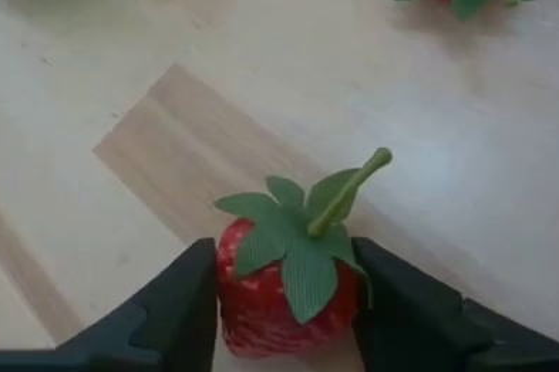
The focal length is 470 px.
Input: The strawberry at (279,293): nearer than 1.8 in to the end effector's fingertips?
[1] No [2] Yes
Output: 2
